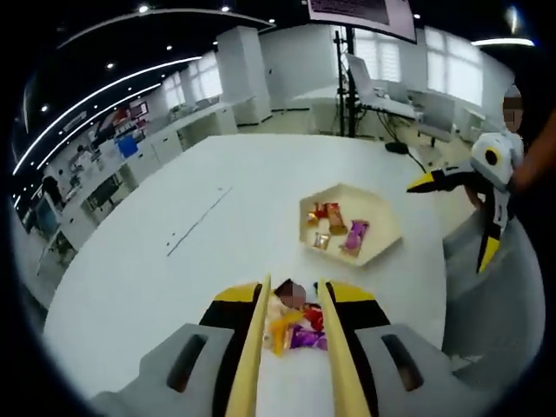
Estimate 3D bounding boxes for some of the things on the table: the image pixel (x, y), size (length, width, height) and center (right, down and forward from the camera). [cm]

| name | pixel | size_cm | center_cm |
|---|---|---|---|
| yellow wrapped candy | [278, 327] | [7.3, 3.2, 2.2] | [0.3, 17.5, 22.0] |

